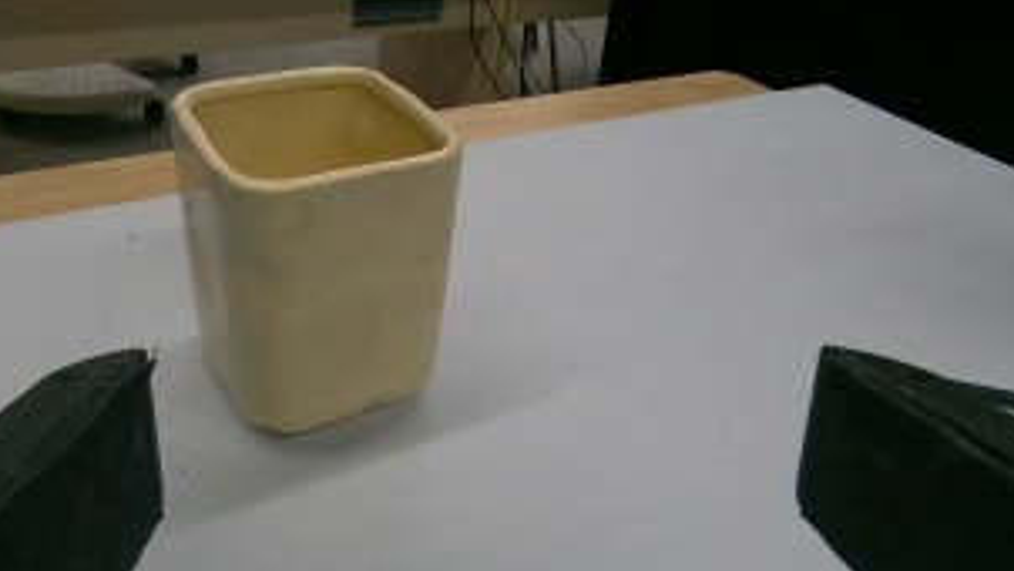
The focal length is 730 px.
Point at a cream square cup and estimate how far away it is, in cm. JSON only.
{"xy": [320, 243], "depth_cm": 22.0}
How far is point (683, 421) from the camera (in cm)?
30.1
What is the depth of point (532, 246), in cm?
39.5
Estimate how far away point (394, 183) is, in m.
0.221
